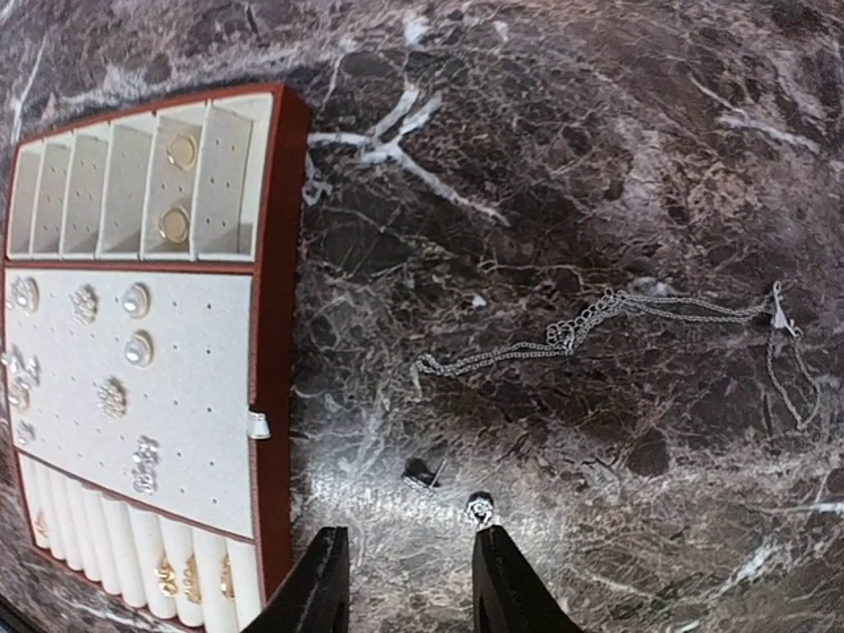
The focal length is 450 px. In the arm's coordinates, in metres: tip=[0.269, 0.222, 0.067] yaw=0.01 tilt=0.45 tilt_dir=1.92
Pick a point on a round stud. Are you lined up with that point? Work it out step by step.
Round stud: pixel (139, 348)
Going straight down, the gripper lands at: (437, 469)
Error right in the image ≈ -0.098 m
Error up in the image ≈ 0.042 m
Image right, in the arm's axes = (cos(yaw), sin(yaw)) = (cos(0.01), sin(0.01)) = (1.000, 0.010)
Image up, in the arm's axes = (-sin(yaw), cos(yaw)) = (-0.010, 1.000)
Move = error right × image right + error up × image up = -0.098 × (1.000, 0.010) + 0.042 × (-0.010, 1.000) = (-0.098, 0.041) m
Target = tip + move = (0.269, 0.222) + (-0.098, 0.041) = (0.171, 0.263) m
Length of the move = √((-0.098)² + 0.041²) = 0.106 m
Lined up (within 0.02 m)? 0.106 ≥ 0.02, so no
